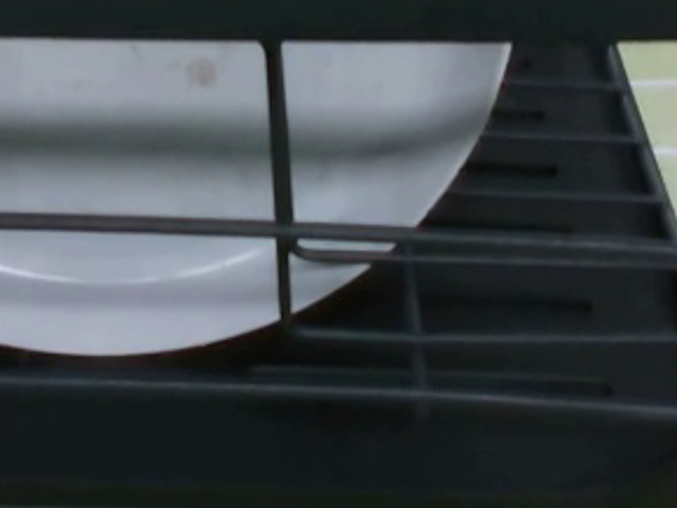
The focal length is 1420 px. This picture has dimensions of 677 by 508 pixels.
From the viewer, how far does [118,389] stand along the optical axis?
29.8 cm

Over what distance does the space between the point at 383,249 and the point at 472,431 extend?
0.049m

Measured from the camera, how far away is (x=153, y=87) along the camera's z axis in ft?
1.101

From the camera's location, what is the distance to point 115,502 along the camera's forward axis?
316mm

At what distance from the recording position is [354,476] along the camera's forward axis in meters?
0.309

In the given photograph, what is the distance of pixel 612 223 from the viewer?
1.247 ft

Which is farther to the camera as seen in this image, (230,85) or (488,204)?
(488,204)

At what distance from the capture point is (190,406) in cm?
31.3

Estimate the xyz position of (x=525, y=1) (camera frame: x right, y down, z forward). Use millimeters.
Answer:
(31, -42, 240)

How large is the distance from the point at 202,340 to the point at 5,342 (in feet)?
0.160

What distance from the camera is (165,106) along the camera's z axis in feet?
1.108

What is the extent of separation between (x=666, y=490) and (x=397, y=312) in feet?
0.262

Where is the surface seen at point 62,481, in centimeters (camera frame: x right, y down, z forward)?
(-6.1, 5.0, 31.1)

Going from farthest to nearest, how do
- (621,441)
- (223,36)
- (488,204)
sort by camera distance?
(488,204) → (621,441) → (223,36)

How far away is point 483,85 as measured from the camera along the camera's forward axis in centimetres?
32.1

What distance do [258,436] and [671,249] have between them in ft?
0.317

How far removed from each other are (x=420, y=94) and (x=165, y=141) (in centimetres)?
6.3

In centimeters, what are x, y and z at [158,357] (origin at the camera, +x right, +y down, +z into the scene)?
(-4.5, 2.6, 35.5)

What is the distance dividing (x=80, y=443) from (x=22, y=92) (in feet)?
0.281

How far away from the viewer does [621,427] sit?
12.04 inches

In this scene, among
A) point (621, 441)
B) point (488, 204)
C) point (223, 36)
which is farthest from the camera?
point (488, 204)
